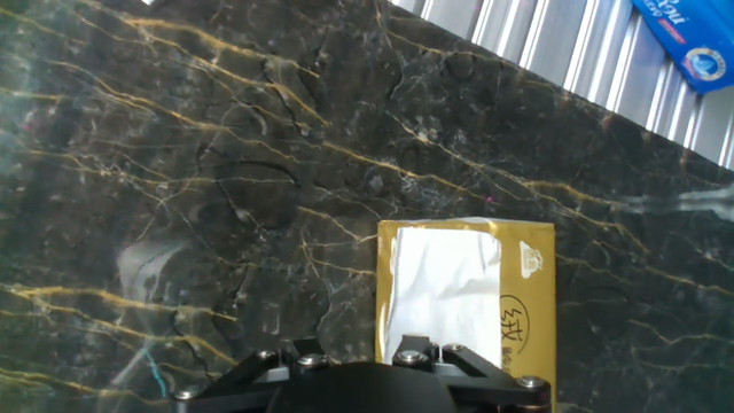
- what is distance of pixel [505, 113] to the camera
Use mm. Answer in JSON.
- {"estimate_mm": 343}
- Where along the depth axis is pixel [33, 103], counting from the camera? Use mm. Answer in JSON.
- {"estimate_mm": 253}
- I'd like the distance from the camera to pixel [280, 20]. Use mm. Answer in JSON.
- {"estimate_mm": 294}
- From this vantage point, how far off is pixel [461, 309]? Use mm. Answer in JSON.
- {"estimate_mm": 264}
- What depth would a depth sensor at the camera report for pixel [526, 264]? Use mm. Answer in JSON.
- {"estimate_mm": 281}
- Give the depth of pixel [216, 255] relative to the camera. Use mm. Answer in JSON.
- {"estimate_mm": 281}
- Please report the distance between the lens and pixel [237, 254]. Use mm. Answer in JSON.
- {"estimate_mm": 284}
